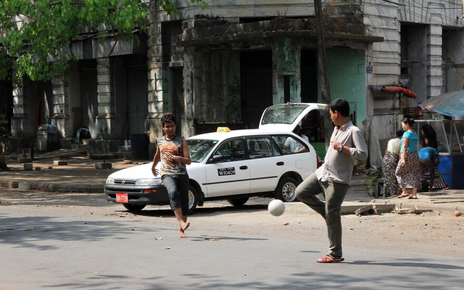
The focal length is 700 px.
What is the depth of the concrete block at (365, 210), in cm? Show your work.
Edge pixels: (354, 213), (374, 207)
Actual size ≈ 35.2 cm
Size in pixels = √((374 - 354)² + (213 - 207)²) = 21 px
Depth = focal length × actual size / size in pixels = 700 × 35.2 / 21 = 1173.3 cm
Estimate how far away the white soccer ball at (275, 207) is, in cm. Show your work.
Edge pixels: (267, 207), (285, 207)
Actual size ≈ 21.4 cm
Size in pixels = 285 - 267 = 18 px
Depth = focal length × actual size / size in pixels = 700 × 21.4 / 18 = 832.2 cm
